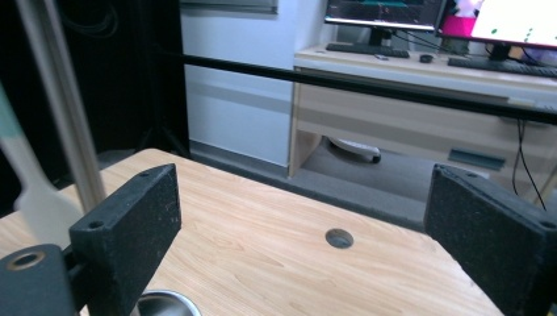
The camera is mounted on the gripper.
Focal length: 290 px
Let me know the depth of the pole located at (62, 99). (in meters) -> 0.185m
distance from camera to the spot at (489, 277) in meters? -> 0.070m
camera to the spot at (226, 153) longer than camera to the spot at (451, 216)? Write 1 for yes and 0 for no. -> 1
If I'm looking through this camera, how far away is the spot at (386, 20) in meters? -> 1.536m
